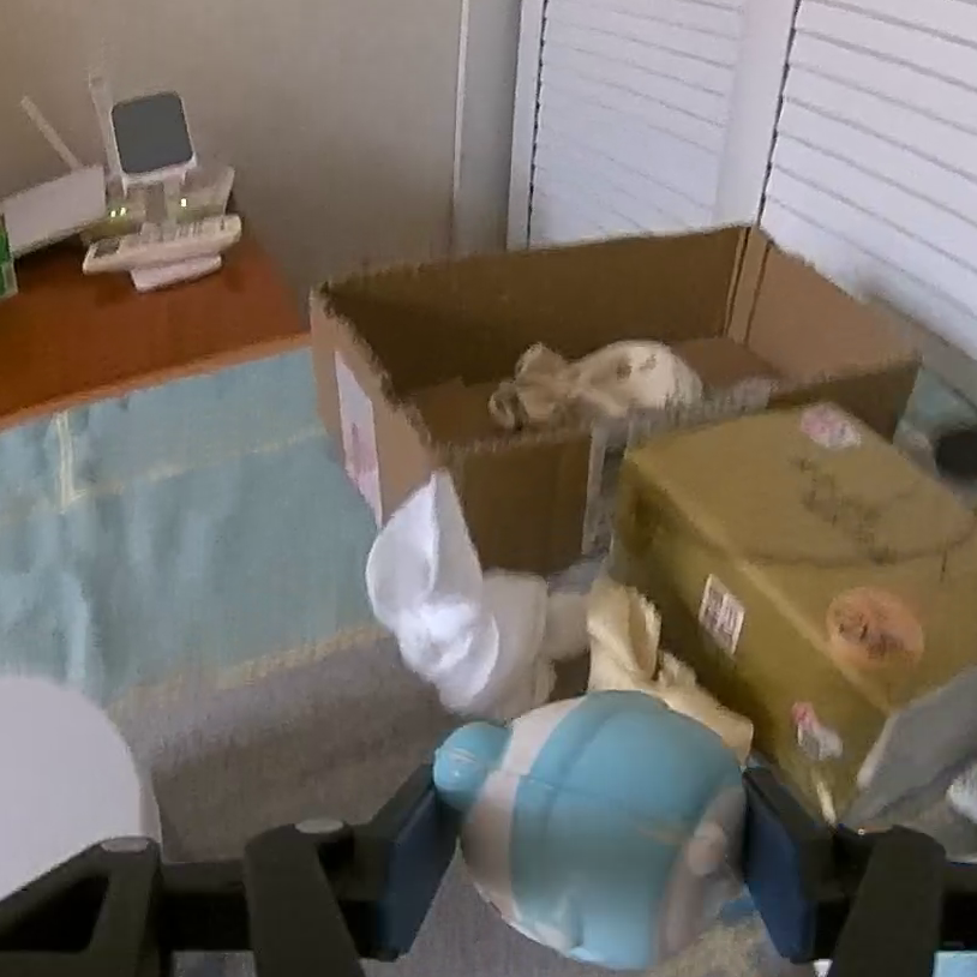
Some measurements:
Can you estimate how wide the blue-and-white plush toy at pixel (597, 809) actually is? Maybe 4.1 cm.
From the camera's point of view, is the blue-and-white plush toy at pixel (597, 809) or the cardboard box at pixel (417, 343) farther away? Probably the cardboard box.
